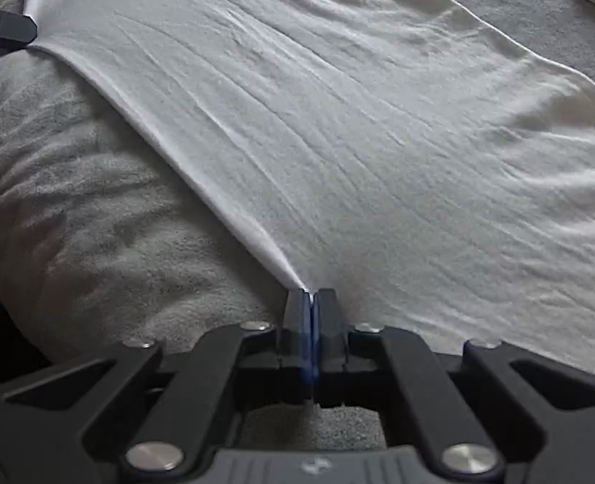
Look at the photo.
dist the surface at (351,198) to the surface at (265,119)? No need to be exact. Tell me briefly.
Measured in 3D, the distance from the surface at (351,198) to the surface at (265,119) is 0.05 m.
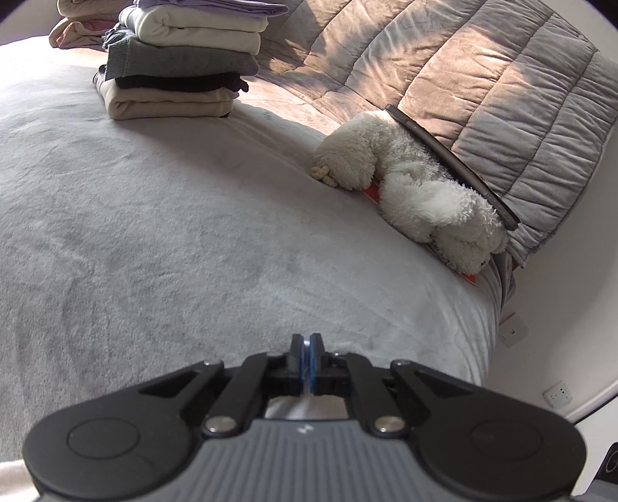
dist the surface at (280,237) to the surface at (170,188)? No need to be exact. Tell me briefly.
Measured in 3D, the distance from the surface at (280,237) to the surface at (170,188) is 0.10 m.
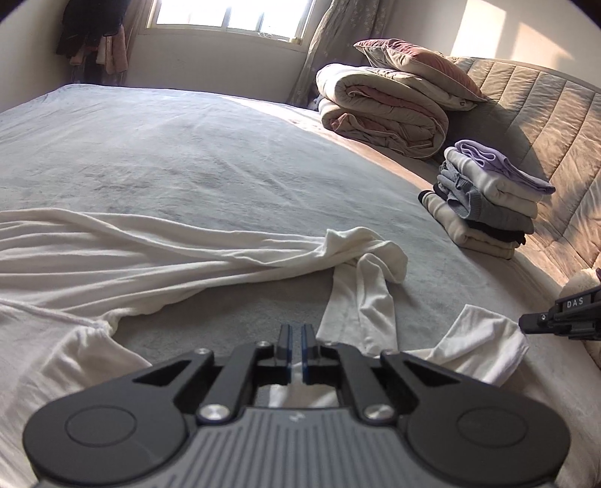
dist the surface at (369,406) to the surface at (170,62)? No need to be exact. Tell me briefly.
Measured in 3D, the distance from the surface at (369,406) to the surface at (170,62) is 2.69 m.
